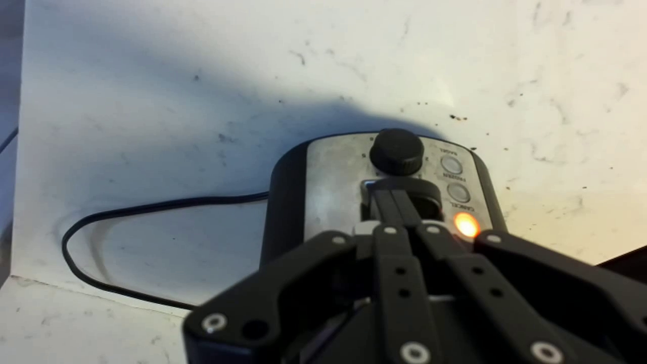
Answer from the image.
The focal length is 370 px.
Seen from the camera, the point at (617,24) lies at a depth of 7 in.
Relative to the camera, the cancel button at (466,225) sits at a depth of 7 in.
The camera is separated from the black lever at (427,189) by 7 in.
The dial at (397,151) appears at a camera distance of 8 in.
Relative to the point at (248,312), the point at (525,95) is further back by 5 in.
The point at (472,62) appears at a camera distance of 8 in.
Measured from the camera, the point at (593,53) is 8 in away.
